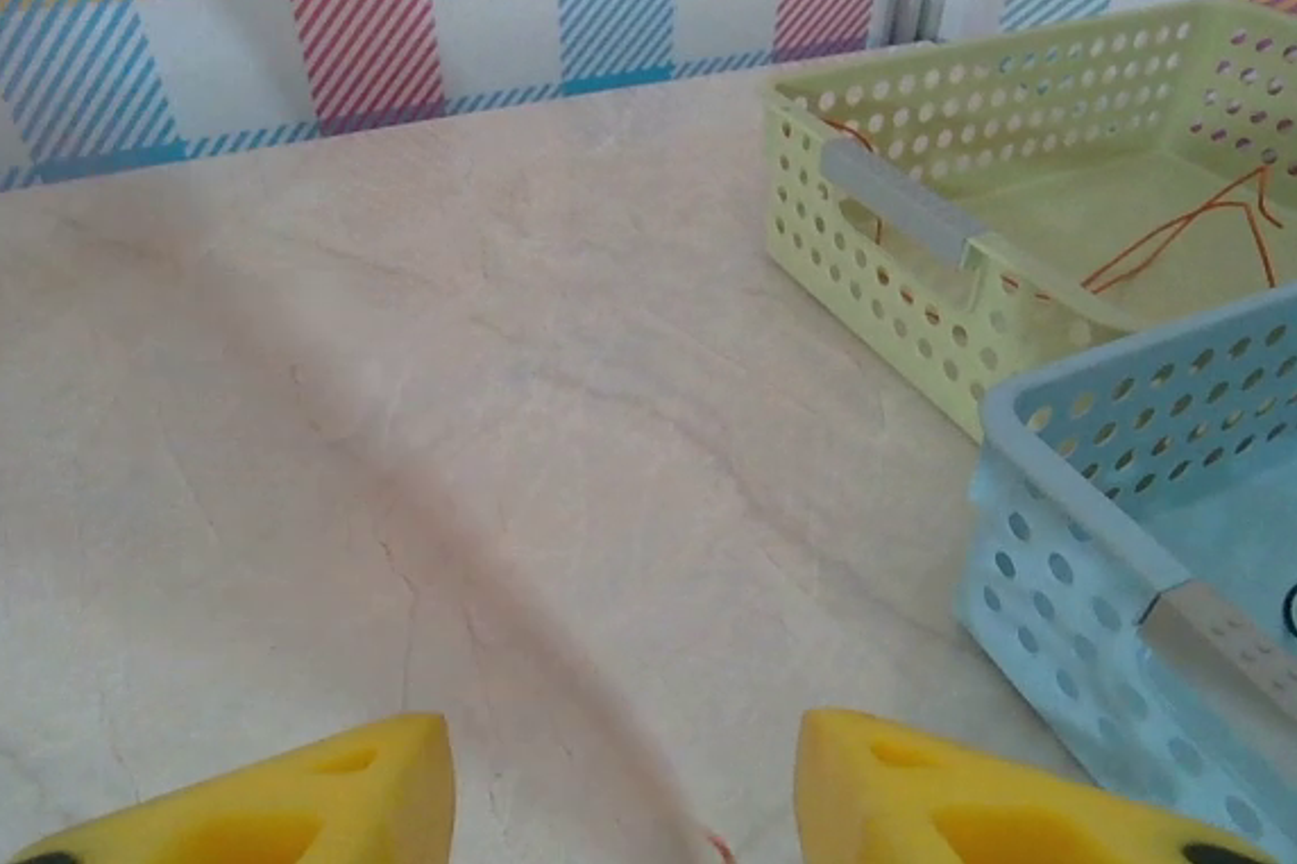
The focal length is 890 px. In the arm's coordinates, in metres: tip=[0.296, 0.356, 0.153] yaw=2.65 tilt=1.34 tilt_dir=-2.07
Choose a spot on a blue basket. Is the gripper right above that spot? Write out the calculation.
Blue basket: pixel (1098, 534)
Going straight down, the gripper lands: below the image
Gap right in the image ≈ 0.102 m
Gap up in the image ≈ 0.079 m
Image right, in the arm's axes = (cos(yaw), sin(yaw)) = (cos(2.65), sin(2.65)) = (-0.882, 0.472)
Image up, in the arm's axes = (-sin(yaw), cos(yaw)) = (-0.472, -0.882)
Move = gap right × image right + gap up × image up = 0.102 × (-0.882, 0.472) + 0.079 × (-0.472, -0.882) = (-0.127, -0.022) m
Target = tip + move = (0.296, 0.356) + (-0.127, -0.022) = (0.169, 0.334) m
Distance to move = √((-0.127)² + (-0.022)²) = 0.129 m
Lined up (within 0.02 m)? 0.129 ≥ 0.02, so no
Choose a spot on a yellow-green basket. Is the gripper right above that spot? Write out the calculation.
Yellow-green basket: pixel (894, 216)
Going straight down, the gripper lands: below the image
Gap right in the image ≈ 0.098 m
Gap up in the image ≈ 0.233 m
Image right, in the arm's axes = (cos(yaw), sin(yaw)) = (cos(2.65), sin(2.65)) = (-0.882, 0.472)
Image up, in the arm's axes = (-sin(yaw), cos(yaw)) = (-0.472, -0.882)
Move = gap right × image right + gap up × image up = 0.098 × (-0.882, 0.472) + 0.233 × (-0.472, -0.882) = (-0.196, -0.159) m
Target = tip + move = (0.296, 0.356) + (-0.196, -0.159) = (0.100, 0.197) m
Distance to move = √((-0.196)² + (-0.159)²) = 0.252 m
Lined up (within 0.02 m)? 0.252 ≥ 0.02, so no
